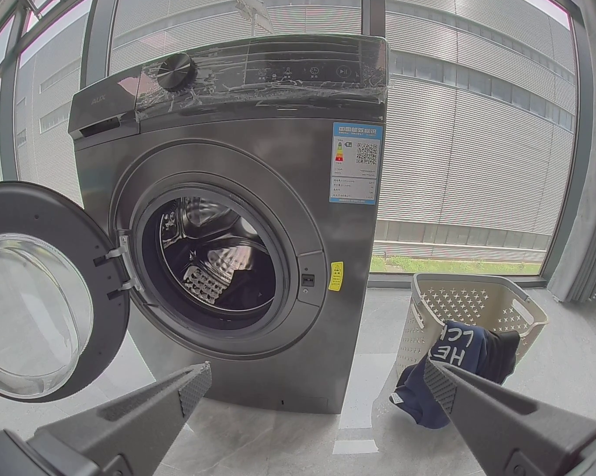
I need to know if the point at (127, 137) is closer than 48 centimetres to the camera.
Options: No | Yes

Yes

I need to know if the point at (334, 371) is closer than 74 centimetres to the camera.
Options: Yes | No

Yes

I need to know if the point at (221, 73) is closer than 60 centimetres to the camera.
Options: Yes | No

Yes

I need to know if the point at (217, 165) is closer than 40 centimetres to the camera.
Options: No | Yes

Yes

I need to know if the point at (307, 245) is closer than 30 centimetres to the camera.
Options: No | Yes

No

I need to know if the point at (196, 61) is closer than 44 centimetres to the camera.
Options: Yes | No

Yes

